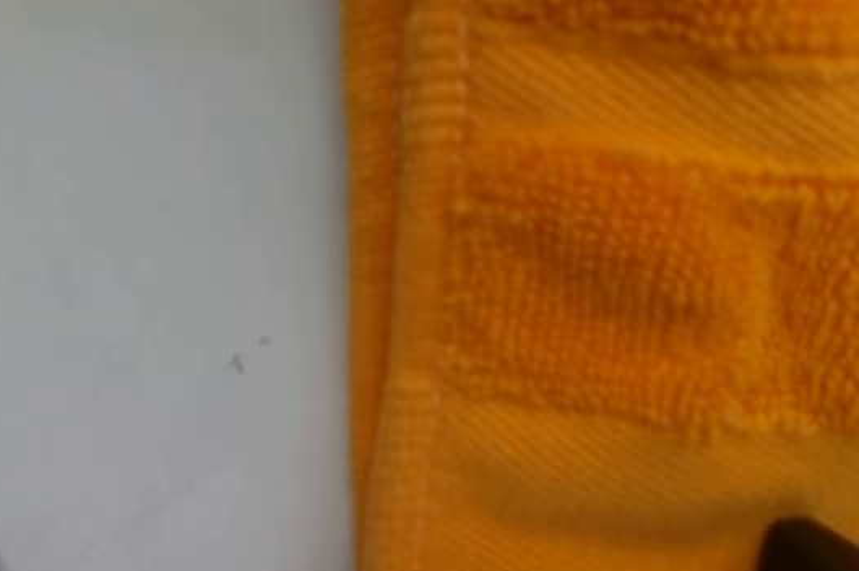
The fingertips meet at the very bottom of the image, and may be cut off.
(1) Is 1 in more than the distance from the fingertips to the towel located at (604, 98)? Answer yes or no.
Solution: no
